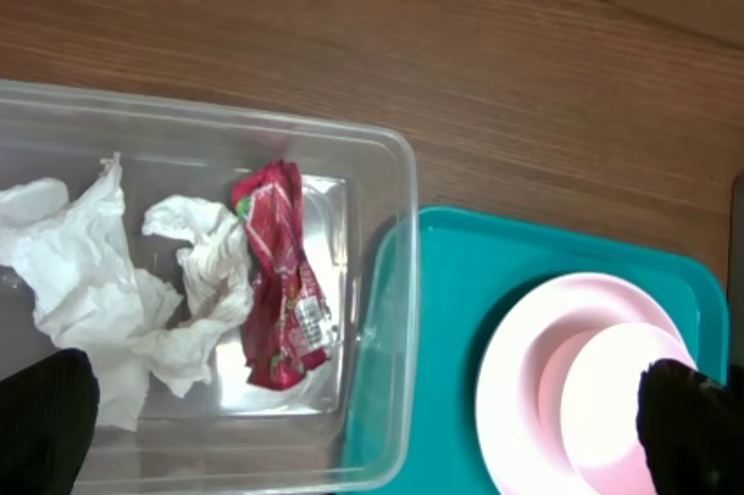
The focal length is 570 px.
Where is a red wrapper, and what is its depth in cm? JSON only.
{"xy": [285, 334], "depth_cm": 34.2}
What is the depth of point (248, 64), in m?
0.41
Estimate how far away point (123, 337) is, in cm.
32.1
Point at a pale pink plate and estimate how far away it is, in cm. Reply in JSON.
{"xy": [581, 302], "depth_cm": 42.9}
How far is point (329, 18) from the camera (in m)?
0.43
